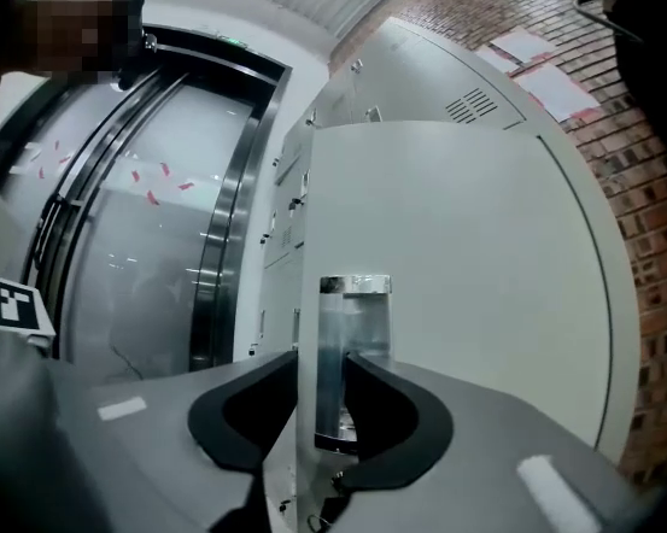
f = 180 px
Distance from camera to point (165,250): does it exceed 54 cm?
yep

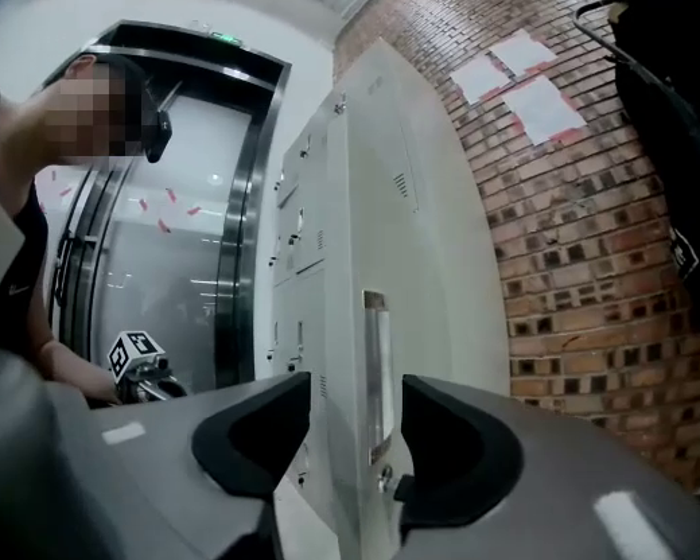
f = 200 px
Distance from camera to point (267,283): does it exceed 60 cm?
yep

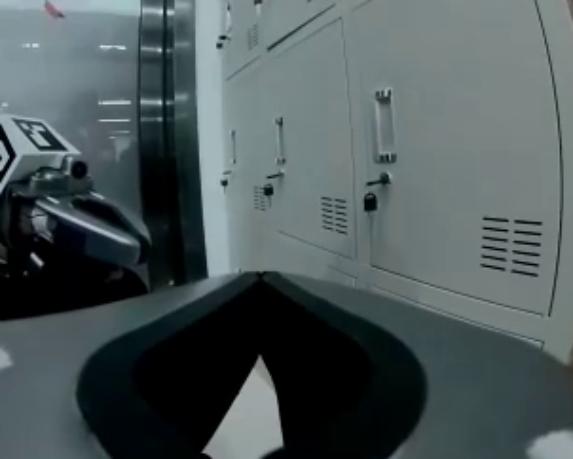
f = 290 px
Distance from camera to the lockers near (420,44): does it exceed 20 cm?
yep

